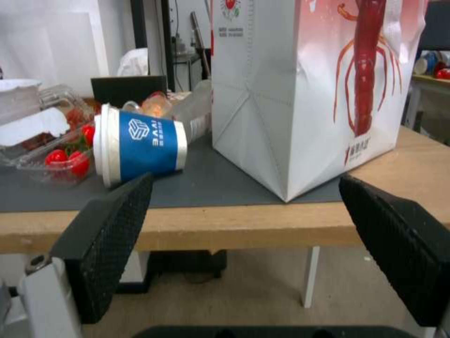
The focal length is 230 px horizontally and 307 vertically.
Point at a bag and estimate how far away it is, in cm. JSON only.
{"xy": [290, 94], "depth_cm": 23.3}
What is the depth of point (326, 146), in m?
0.273
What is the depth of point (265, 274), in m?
1.180
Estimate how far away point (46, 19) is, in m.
0.746
